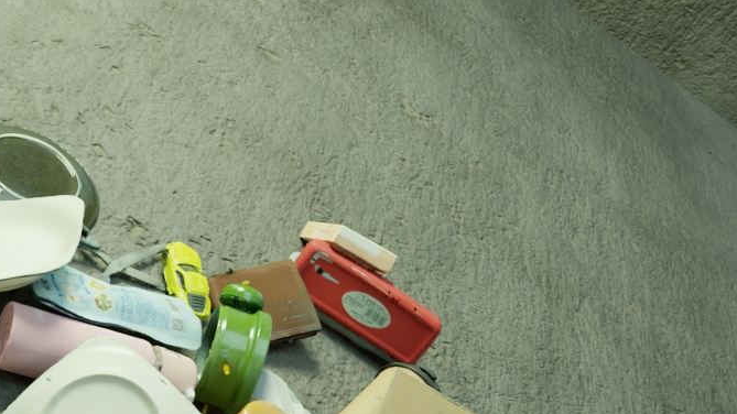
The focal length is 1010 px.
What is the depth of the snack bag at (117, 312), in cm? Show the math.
Opposite edges: (31, 286), (202, 337)
Real size ≈ 18.4 cm
Size in the image = √((202 - 31)² + (337 - 286)²) = 178 px
Depth = focal length × real size / size in the image = 1010 × 18.4 / 178 = 104.4 cm
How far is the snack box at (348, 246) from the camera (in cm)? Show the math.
Opposite edges: (304, 226), (395, 263)
Real size ≈ 12.6 cm
Size in the image = √((395 - 304)² + (263 - 226)²) = 98 px
Depth = focal length × real size / size in the image = 1010 × 12.6 / 98 = 129.9 cm
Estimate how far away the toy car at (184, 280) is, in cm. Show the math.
Opposite edges: (184, 243), (199, 318)
Real size ≈ 8.8 cm
Size in the image = √((199 - 184)² + (318 - 243)²) = 76 px
Depth = focal length × real size / size in the image = 1010 × 8.8 / 76 = 116.9 cm
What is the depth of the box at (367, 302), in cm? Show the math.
Opposite edges: (293, 259), (427, 350)
Real size ≈ 20.6 cm
Size in the image = √((427 - 293)² + (350 - 259)²) = 162 px
Depth = focal length × real size / size in the image = 1010 × 20.6 / 162 = 128.4 cm
